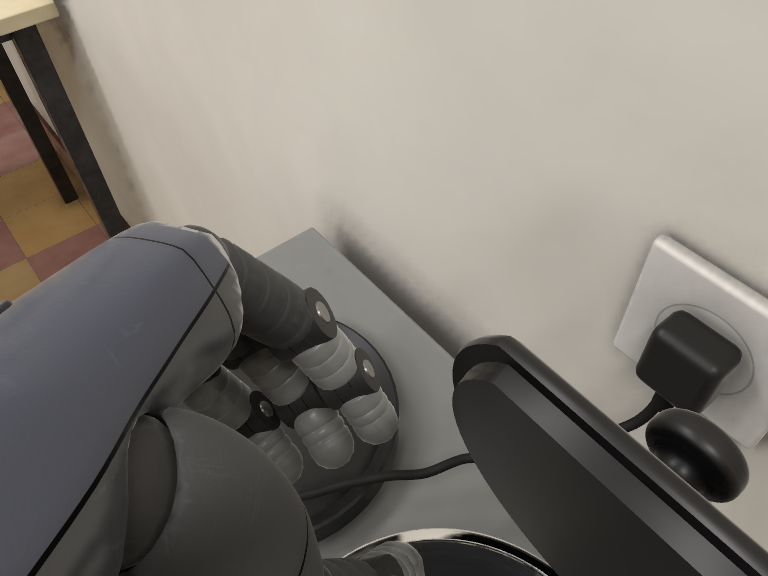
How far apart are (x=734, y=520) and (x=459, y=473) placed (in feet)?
0.538

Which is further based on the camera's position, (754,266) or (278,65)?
(278,65)

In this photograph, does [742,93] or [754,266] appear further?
[754,266]

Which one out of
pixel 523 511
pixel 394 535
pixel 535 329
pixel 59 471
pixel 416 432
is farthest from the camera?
pixel 416 432

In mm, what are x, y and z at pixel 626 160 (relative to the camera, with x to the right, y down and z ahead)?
(112, -59, 305)

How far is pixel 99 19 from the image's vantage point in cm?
92.5

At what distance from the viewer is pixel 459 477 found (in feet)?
1.457

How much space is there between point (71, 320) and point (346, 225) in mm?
505

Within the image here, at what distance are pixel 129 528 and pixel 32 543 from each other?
0.019 meters

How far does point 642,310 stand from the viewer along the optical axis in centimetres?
33.3

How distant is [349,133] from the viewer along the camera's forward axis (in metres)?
0.506

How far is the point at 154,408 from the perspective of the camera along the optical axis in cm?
9.9

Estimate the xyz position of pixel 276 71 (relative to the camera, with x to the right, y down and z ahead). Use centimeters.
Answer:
(-9.0, -18.1, 55.4)

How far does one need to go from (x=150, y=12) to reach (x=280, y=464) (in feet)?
2.244

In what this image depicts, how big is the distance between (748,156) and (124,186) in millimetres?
1418

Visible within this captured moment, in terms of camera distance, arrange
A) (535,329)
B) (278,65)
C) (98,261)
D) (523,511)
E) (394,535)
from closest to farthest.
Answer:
(98,261) → (523,511) → (394,535) → (535,329) → (278,65)

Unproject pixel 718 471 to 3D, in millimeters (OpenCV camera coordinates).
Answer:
(73, 40, 144)

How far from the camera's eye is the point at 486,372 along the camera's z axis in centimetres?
15.2

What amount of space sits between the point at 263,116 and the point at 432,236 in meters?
0.241

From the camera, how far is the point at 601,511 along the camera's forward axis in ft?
0.458

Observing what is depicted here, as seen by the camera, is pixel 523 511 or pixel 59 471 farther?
pixel 523 511

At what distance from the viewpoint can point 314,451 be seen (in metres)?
0.201

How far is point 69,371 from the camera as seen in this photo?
8.7 centimetres
